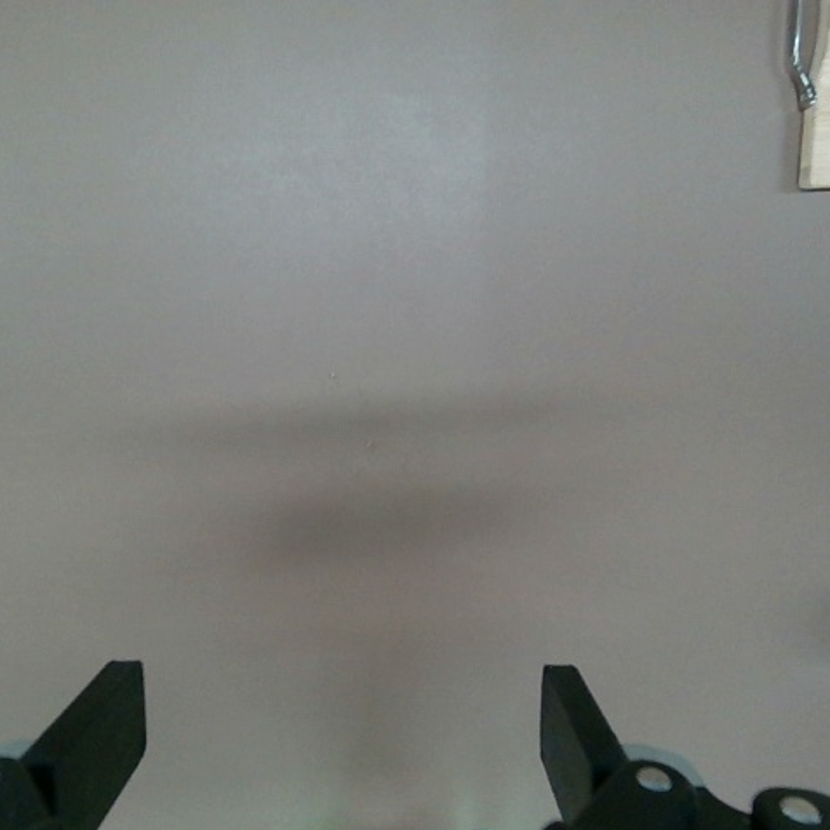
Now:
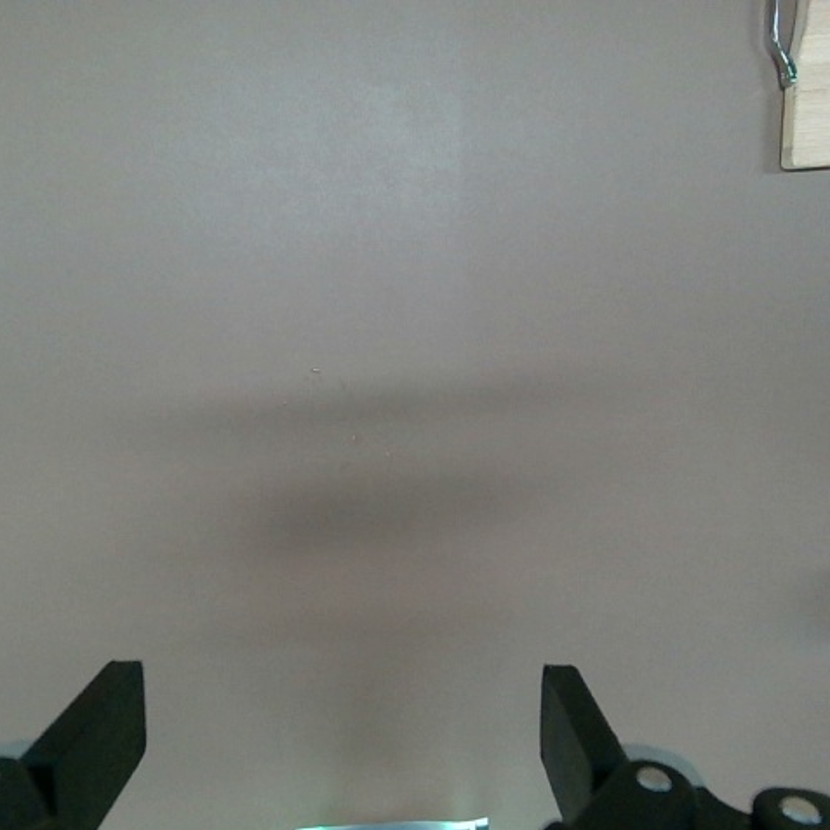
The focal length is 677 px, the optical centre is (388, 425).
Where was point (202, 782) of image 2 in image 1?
[204, 788]
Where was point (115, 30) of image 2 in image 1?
[146, 34]
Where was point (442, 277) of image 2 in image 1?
[462, 286]
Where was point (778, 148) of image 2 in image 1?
[796, 168]
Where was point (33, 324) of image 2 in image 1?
[53, 322]
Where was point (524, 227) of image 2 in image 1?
[544, 239]
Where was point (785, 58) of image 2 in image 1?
[805, 80]
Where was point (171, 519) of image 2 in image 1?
[183, 521]
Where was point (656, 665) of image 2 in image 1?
[664, 680]
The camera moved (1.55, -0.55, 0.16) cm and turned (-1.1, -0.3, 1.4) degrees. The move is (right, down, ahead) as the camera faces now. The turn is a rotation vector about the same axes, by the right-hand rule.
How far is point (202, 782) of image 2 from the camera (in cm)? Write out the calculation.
Match in image 1: (204, 788)
Lens distortion: small
With the camera's turn undone = (204, 788) rotated by (1.1, 0.3, -1.4) degrees = (218, 775)
Shift in x = 218 - 202 = 16 px
Pixels from centre = 218 - 388 = -170 px
Depth = (focal length * move right - pixels from centre * move ahead) / shift = (677 * 1.55 - (-170) * 0.16) / 16 = (1049.35 - (-27.2)) / 16 = 1076.55 / 16 = 67.3 cm
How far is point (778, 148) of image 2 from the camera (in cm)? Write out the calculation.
Match in image 1: (796, 168)
Lens distortion: small
With the camera's turn undone = (796, 168) rotated by (1.1, 0.3, -1.4) degrees = (797, 142)
Shift in x = 797 - 778 = 19 px
Pixels from centre = 797 - 388 = 409 px
Depth = (focal length * move right - pixels from centre * move ahead) / shift = (677 * 1.55 - 409 * 0.16) / 19 = (1049.35 - 65.44) / 19 = 983.91 / 19 = 51.8 cm
